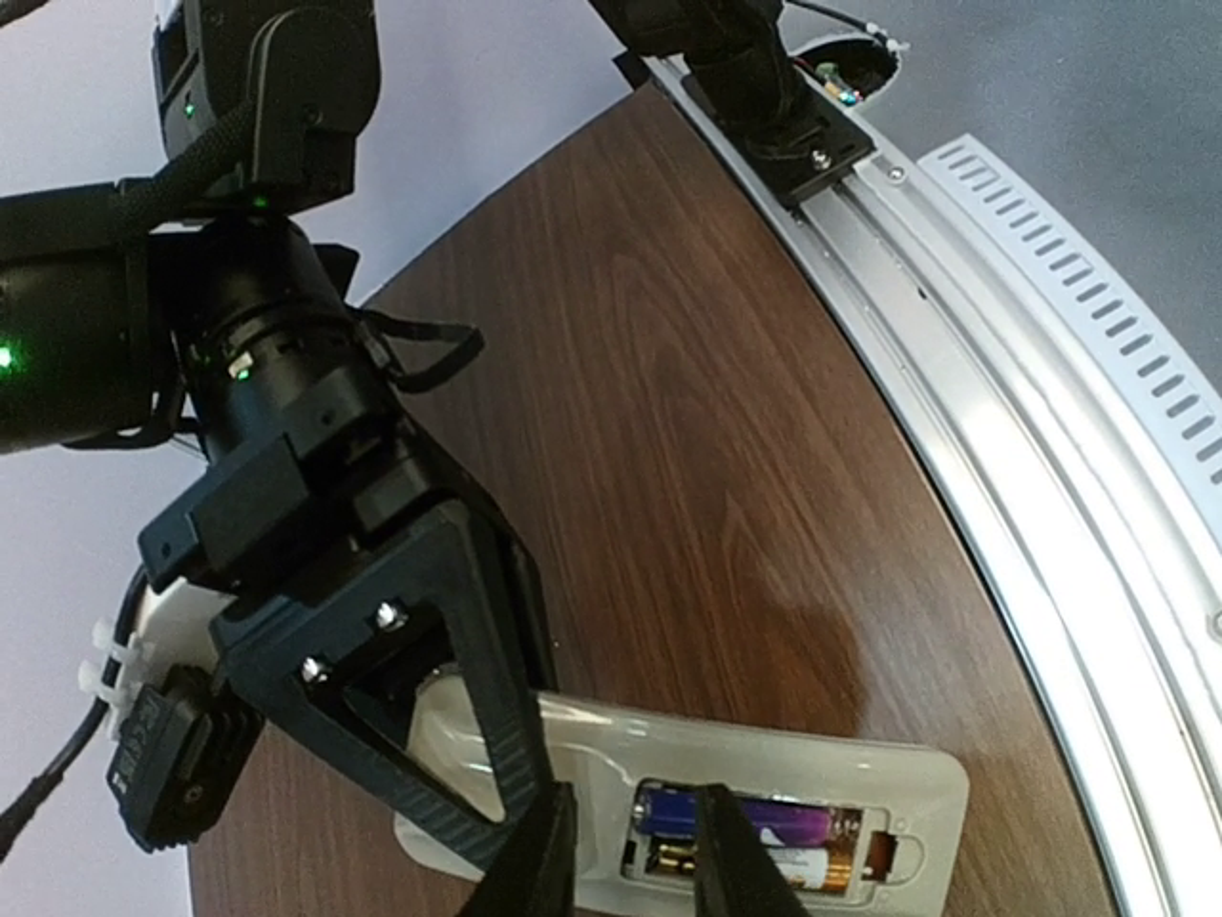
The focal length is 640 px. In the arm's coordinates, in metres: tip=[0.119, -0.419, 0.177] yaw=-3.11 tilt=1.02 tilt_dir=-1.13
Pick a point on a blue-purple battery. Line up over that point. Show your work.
Blue-purple battery: at (663, 810)
Where the gripper would land: (865, 782)
Error right in the picture: about -0.012 m
Error up in the picture: about -0.001 m
Picture right, in the arm's axes = (cos(yaw), sin(yaw)) = (cos(-3.11), sin(-3.11)) = (-1.000, -0.032)
Picture up, in the arm's axes = (-sin(yaw), cos(yaw)) = (0.032, -1.000)
Move = error right * picture right + error up * picture up = -0.012 * (-1.000, -0.032) + (-0.001) * (0.032, -1.000) = (0.012, 0.001) m
Goal = tip + move = (0.119, -0.419) + (0.012, 0.001) = (0.131, -0.418) m
Distance to move = sqrt(0.012^2 + 0.001^2) = 0.012 m
Lined up before the move (within 0.02 m)? 0.012 < 0.02, so yes
